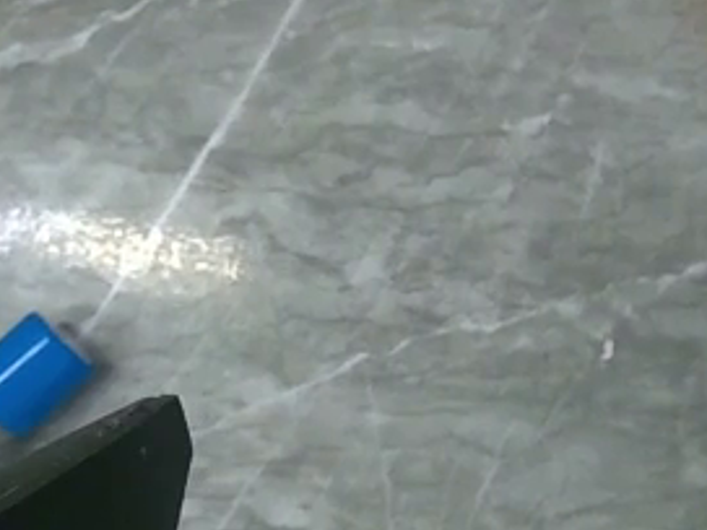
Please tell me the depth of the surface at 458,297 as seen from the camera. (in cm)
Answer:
approx. 35.3 cm
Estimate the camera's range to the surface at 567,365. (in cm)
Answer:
approx. 34.8 cm
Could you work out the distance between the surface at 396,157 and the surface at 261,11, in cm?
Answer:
approx. 7.1 cm
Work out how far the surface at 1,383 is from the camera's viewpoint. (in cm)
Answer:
approx. 33.3 cm
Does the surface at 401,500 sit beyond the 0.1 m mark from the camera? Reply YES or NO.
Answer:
YES
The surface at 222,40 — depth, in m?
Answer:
approx. 0.372 m
